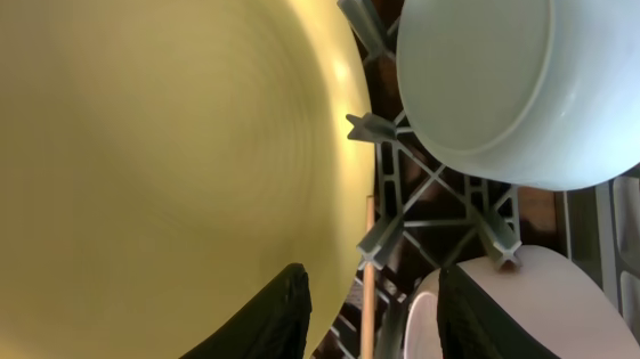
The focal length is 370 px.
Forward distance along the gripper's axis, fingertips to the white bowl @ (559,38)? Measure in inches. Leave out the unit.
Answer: 1.5
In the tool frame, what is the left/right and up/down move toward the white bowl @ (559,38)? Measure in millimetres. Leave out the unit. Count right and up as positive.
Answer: [+55, +56]
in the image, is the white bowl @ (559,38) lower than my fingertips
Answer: no
